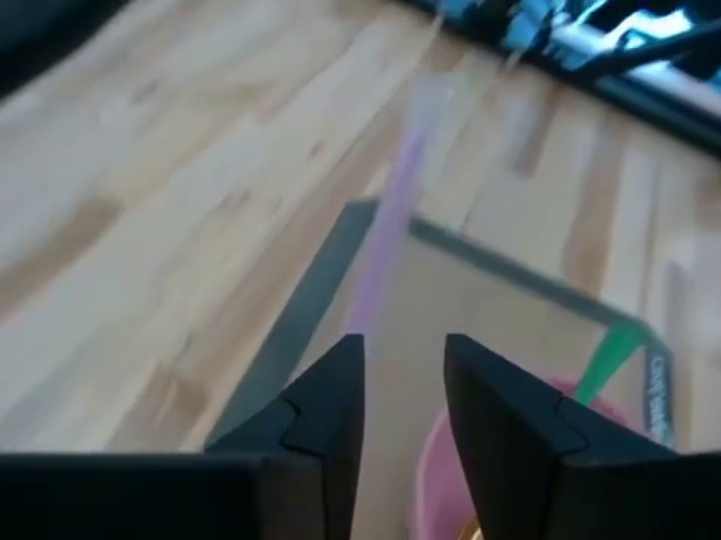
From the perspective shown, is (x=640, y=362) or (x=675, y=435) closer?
(x=675, y=435)

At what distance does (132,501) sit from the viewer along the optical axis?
36mm

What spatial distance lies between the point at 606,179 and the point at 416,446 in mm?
397

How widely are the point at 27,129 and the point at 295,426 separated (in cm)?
42.2

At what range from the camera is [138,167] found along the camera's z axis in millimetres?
385

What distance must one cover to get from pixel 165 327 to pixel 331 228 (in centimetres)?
15.0

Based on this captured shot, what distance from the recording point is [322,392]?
7.5 centimetres

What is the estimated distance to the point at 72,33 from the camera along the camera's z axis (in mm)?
452

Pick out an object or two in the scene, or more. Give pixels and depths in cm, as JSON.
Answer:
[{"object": "pink straw", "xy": [383, 255], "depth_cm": 39.8}]

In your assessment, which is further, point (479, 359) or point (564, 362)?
point (564, 362)

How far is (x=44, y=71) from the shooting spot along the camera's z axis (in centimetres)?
41.7

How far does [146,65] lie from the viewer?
1.491 feet

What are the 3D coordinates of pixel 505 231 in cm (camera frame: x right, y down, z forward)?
(13.4, -3.5, 45.0)

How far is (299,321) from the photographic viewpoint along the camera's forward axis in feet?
1.128

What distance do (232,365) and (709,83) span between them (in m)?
0.795

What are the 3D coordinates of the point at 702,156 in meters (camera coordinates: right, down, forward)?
(0.449, -0.149, 0.632)

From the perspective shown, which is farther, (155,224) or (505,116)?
(505,116)

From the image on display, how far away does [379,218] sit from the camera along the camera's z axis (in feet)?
1.375
